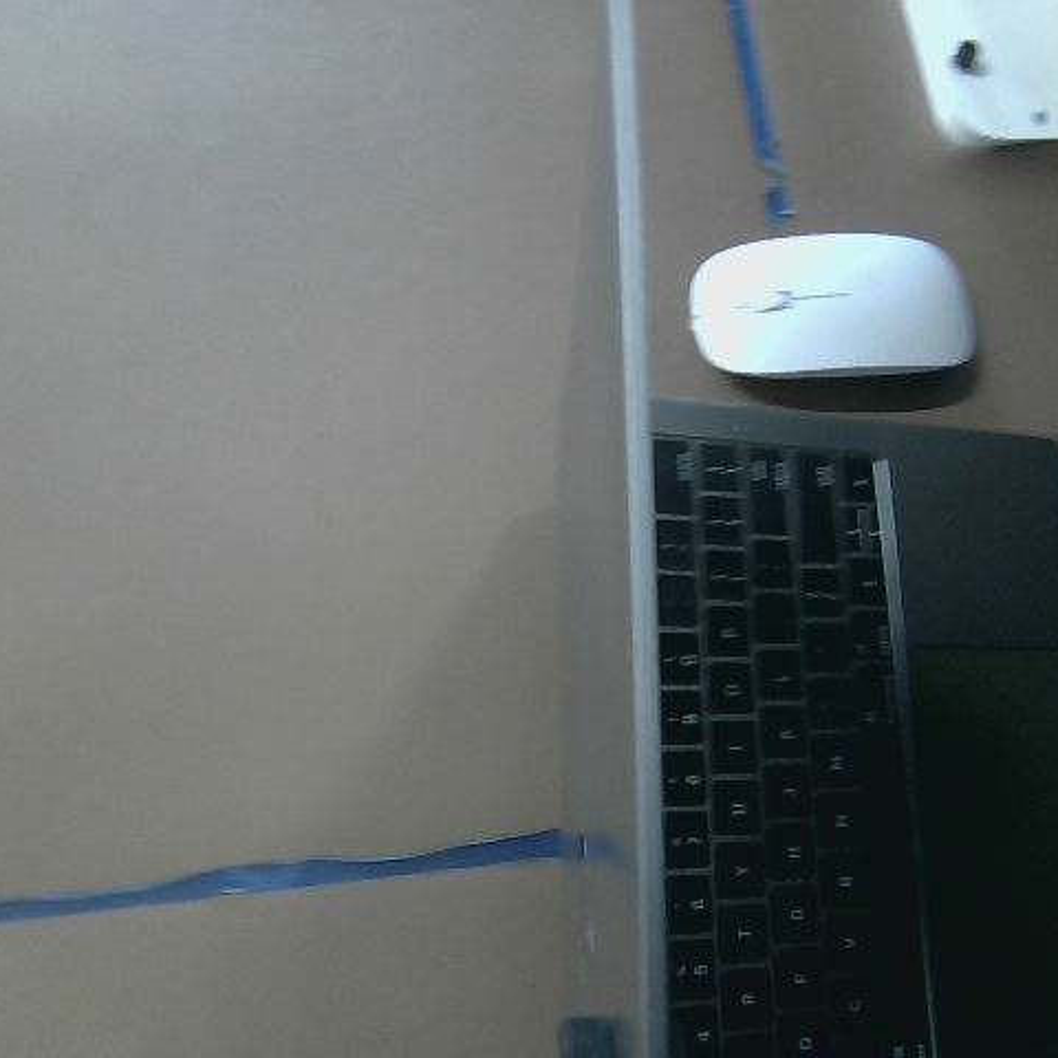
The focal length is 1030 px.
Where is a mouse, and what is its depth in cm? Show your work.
Location: (849, 303)
Edge pixels: (691, 305), (970, 305)
Apparent span = 970 − 691 = 279 px
Actual span ≈ 11.3 cm
Depth = focal length × actual span / apparent span = 1030 × 11.3 / 279 = 41.7 cm
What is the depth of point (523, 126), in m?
0.426
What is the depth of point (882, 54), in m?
0.452
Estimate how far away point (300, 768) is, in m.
0.351
